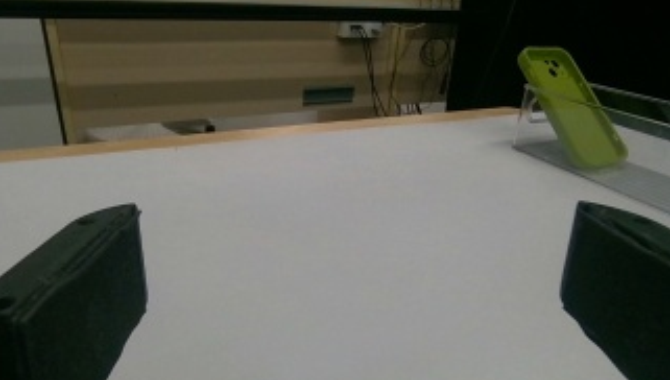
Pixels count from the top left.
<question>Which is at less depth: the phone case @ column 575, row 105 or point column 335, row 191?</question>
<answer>point column 335, row 191</answer>
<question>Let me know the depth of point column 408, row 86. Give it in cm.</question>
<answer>roughly 187.2 cm</answer>
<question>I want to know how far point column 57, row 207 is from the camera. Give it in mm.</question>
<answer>roughly 333 mm</answer>
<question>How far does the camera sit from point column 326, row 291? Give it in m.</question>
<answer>roughly 0.272 m</answer>
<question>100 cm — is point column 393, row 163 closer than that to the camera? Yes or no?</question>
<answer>yes</answer>
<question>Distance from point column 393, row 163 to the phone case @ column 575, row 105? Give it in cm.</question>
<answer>roughly 18.7 cm</answer>
